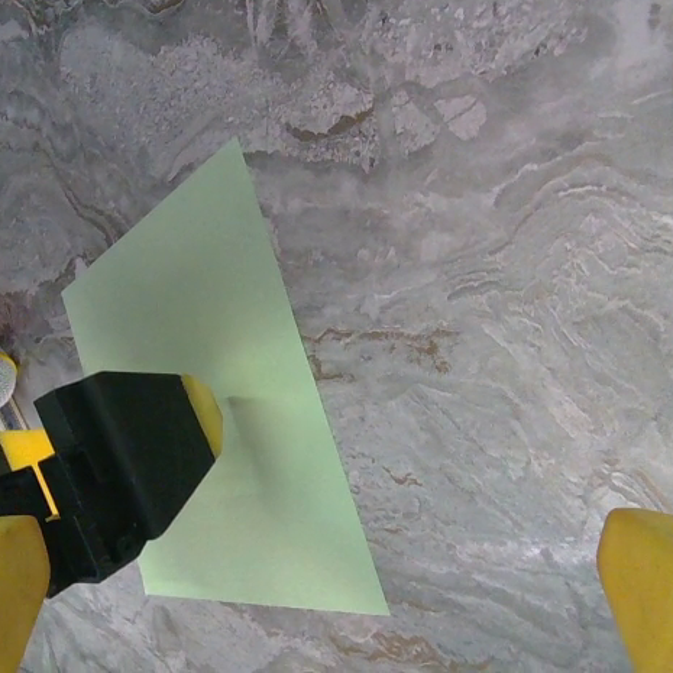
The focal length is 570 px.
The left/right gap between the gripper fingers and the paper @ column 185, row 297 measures 63 millimeters left.
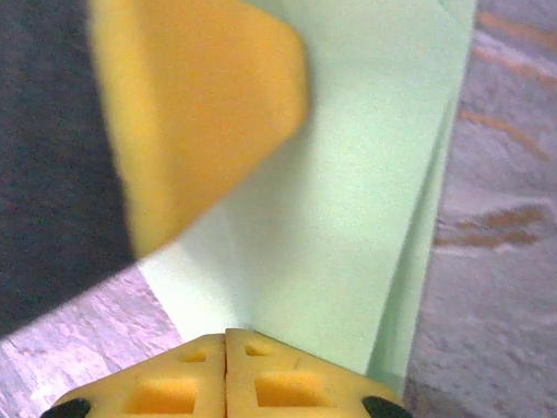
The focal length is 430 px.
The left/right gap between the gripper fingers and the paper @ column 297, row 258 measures 14 millimeters right.
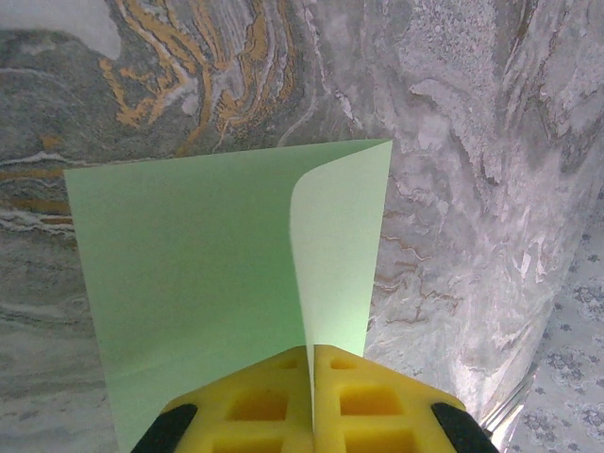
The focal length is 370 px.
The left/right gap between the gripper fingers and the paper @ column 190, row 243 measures 30 millimeters left.
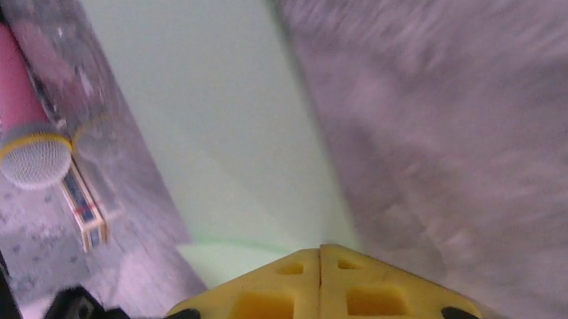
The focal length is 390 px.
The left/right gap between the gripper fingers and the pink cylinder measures 257 millimeters left.
